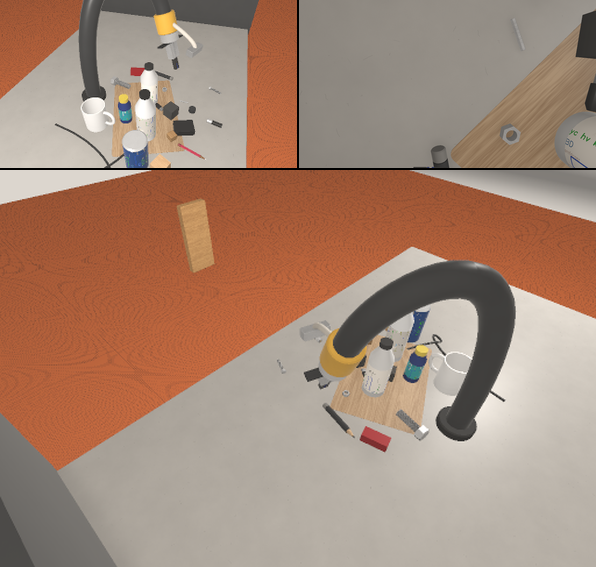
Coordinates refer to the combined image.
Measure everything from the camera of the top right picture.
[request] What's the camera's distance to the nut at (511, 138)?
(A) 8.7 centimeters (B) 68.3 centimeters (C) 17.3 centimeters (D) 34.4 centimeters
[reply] (C)
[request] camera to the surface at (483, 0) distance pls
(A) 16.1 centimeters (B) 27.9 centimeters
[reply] (A)
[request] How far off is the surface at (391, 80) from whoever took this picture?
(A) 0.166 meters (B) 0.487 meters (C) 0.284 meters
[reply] (A)
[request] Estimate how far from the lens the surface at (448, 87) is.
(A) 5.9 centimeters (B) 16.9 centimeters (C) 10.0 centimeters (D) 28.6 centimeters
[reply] (B)
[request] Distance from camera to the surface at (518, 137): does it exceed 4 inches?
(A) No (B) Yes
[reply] (B)
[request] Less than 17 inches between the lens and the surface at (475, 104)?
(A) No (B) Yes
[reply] (B)
